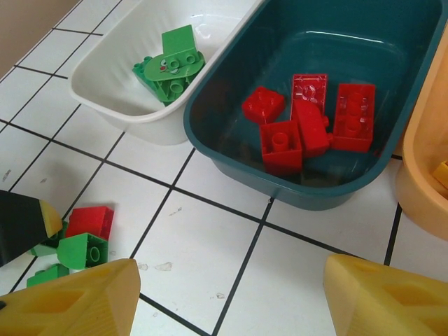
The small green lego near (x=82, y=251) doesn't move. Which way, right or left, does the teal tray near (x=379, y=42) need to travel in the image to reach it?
left
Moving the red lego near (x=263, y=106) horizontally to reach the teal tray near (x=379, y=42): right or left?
right
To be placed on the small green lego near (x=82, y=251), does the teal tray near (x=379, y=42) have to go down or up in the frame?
down
